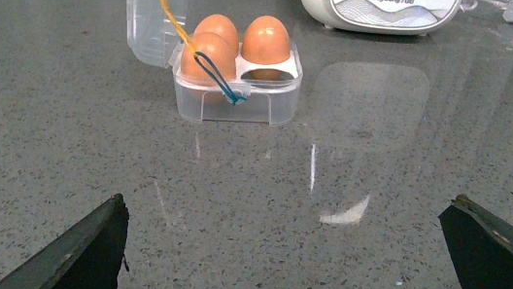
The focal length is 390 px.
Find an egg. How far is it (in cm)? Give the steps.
Position in the image: (219, 24)
Edge pixels: (201, 21), (238, 39)
Size in pixels = √((238 - 201)² + (39 - 21)²) = 41 px
Actual size ≈ 3.4 cm
Depth = focal length · actual size / size in pixels = 390 · 3.4 / 41 = 32.3 cm
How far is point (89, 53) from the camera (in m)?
0.41
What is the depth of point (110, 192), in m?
0.23
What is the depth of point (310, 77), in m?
0.38
